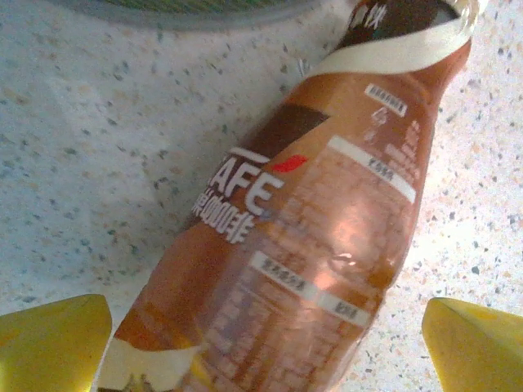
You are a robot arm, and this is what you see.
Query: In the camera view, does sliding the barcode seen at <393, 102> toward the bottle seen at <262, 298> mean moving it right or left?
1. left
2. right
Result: 1
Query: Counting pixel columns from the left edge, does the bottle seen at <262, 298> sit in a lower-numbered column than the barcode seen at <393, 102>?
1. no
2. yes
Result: 2
